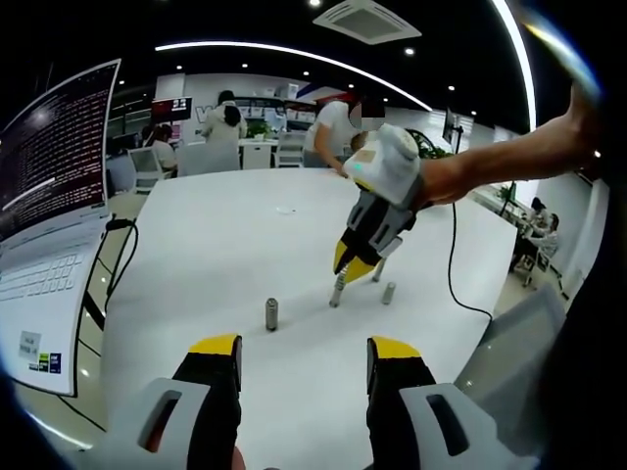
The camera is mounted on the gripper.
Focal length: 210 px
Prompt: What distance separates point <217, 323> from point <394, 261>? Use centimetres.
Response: 38.6 cm

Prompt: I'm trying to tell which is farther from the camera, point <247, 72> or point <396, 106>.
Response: point <396, 106>

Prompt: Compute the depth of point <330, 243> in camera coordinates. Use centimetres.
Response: 49.1 cm

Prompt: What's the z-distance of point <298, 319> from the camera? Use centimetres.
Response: 29.2 cm

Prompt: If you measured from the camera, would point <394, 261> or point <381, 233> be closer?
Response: point <381, 233>

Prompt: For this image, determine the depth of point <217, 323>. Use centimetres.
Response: 26.2 cm

